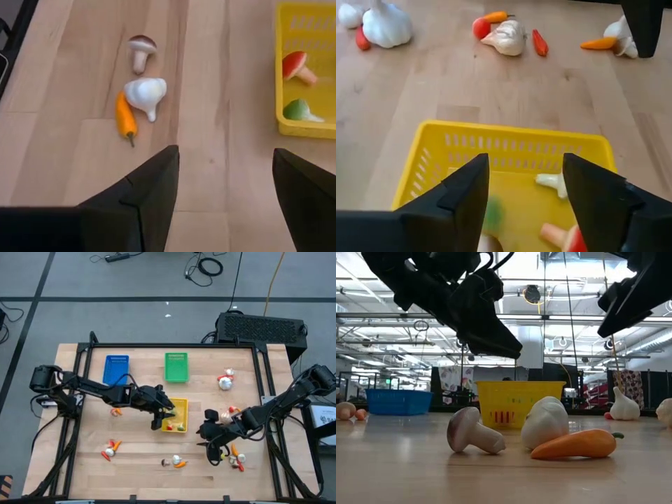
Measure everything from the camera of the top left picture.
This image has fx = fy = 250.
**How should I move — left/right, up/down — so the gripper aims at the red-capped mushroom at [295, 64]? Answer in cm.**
6.9 cm to the right, 1.8 cm up

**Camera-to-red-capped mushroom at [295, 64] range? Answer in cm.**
22.3 cm

